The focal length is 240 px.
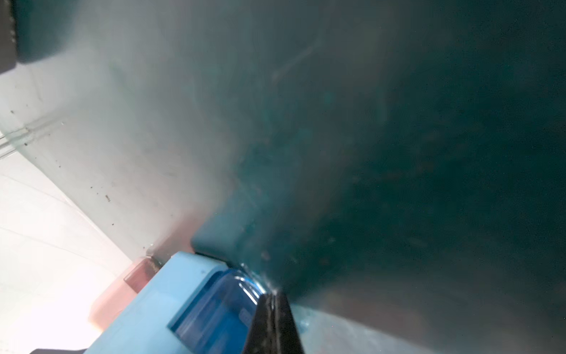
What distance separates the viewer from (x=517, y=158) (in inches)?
1.18

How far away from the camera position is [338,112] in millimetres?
38

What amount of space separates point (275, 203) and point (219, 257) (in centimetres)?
7.0

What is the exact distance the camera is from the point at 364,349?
0.08 meters

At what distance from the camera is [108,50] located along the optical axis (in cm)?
5.7

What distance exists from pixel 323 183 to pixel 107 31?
59 mm

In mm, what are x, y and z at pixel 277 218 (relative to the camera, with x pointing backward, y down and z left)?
(-66, 11, 2)

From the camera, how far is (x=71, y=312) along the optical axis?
56.2 centimetres

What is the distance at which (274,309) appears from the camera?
0.08 meters

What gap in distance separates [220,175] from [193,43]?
0.108ft

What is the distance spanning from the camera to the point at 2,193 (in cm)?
52.2

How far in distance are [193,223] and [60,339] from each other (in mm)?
738

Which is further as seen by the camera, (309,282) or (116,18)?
(309,282)

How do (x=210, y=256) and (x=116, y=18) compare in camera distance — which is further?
(x=210, y=256)

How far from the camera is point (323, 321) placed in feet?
0.29

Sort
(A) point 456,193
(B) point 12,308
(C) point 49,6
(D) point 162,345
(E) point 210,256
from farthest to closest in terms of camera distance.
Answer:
(B) point 12,308 > (E) point 210,256 > (D) point 162,345 > (C) point 49,6 > (A) point 456,193

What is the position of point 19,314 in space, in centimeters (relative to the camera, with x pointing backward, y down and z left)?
(-50.1, 29.1, 59.8)
